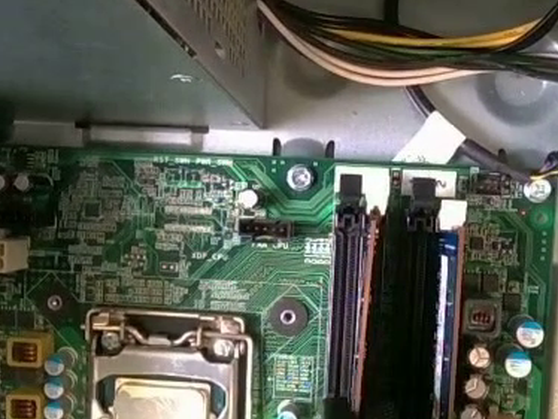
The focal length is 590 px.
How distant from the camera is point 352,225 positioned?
161 mm

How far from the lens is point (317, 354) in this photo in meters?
0.181

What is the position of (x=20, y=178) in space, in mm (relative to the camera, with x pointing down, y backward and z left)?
(-9, -181, 77)

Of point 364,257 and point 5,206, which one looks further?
point 5,206

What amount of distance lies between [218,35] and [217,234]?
0.255 feet

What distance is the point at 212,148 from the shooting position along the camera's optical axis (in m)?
0.190

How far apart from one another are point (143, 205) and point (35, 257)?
0.039 m

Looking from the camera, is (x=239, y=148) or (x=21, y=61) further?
(x=239, y=148)

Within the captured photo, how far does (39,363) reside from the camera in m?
0.184

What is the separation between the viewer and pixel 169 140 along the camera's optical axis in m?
0.190

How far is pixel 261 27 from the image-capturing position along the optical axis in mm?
183

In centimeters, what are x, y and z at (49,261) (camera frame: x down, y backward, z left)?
(1.7, -19.0, 7.3)

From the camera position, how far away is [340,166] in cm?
18.2

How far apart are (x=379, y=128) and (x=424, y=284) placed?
5.4cm

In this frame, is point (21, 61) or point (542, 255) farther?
point (542, 255)

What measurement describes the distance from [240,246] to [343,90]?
2.35 inches

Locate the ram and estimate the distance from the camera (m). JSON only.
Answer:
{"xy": [408, 322], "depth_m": 0.163}

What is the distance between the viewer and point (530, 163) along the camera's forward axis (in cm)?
18.3
